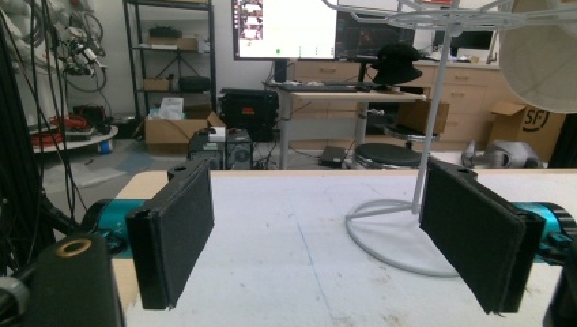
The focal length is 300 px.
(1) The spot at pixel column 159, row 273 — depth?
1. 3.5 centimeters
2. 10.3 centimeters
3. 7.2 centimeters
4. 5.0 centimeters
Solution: 3
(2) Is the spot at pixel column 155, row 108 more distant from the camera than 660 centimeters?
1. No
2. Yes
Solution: 1
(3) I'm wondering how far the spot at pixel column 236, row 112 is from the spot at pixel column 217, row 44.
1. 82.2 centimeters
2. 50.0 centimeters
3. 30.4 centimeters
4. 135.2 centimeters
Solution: 1
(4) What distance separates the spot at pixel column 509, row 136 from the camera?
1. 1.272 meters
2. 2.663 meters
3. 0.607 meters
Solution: 2
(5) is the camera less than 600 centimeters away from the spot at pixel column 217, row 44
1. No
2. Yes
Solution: 2
